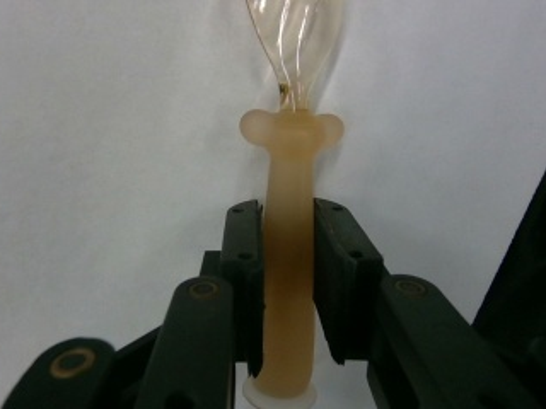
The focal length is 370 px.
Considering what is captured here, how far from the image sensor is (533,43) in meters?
0.107

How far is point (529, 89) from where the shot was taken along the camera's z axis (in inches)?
4.30

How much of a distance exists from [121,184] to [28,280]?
4.2 centimetres

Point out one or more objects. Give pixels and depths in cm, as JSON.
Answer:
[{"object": "small translucent spoon", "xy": [294, 171], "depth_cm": 8.7}]

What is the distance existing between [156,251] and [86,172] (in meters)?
0.031

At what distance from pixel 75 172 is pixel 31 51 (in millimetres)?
36

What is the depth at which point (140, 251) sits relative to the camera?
11.0 cm

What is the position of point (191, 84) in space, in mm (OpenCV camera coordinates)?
(-23, -34, 105)

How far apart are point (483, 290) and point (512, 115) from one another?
0.174ft

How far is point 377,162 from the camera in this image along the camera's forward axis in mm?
110

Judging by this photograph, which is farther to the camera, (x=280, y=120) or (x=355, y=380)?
(x=355, y=380)

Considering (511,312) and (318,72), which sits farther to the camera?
(511,312)

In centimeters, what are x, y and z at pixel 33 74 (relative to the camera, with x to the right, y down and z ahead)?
(-6.9, -3.7, 10.2)

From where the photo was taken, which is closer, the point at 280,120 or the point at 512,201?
the point at 280,120

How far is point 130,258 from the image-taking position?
4.33 inches

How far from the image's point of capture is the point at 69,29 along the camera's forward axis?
3.98 inches

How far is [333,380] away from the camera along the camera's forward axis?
0.112m

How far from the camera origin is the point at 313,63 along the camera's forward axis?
9.3 cm
